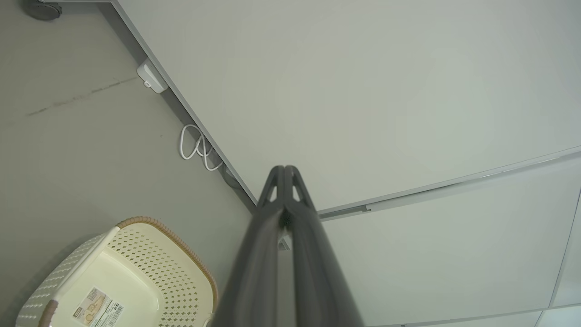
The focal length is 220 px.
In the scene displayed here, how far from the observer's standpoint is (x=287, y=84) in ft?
2.140

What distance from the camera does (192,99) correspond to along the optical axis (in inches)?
27.77

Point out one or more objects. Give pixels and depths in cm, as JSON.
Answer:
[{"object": "basket", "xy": [145, 263], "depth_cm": 47.1}]

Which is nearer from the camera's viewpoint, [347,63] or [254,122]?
[347,63]

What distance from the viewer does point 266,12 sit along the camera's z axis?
1.819ft

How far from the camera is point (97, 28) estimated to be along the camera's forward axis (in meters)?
0.573

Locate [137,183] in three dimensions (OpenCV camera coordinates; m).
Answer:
(-0.396, 0.069, 0.561)

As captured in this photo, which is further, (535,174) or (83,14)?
(535,174)

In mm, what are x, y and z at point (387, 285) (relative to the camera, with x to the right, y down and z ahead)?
(513, 685, 1159)

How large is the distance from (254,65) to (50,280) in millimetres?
605

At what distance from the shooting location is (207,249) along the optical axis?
2.334 feet

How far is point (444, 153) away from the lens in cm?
72.8

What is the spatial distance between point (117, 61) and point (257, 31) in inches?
16.09

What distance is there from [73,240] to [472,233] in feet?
4.203

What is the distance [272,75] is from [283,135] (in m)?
0.198

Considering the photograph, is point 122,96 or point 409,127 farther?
point 409,127

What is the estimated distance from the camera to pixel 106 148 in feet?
1.686

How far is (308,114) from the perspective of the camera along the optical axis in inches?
27.45
